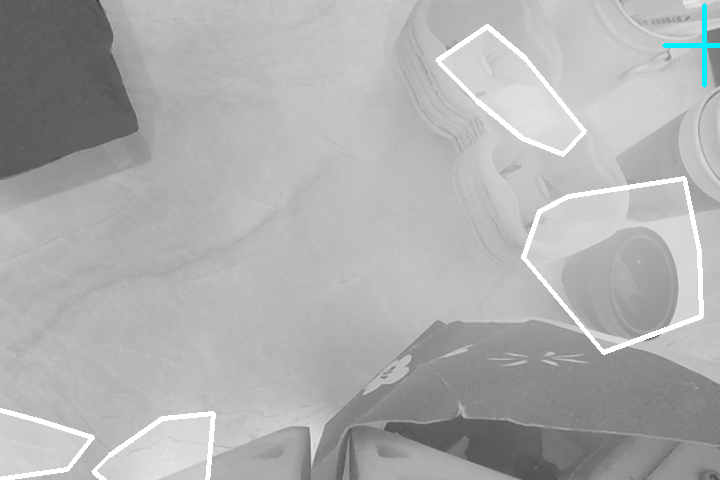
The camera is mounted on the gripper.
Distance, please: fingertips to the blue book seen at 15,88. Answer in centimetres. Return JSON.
{"value_cm": 34.3}
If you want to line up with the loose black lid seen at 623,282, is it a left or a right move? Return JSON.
{"value": "right"}
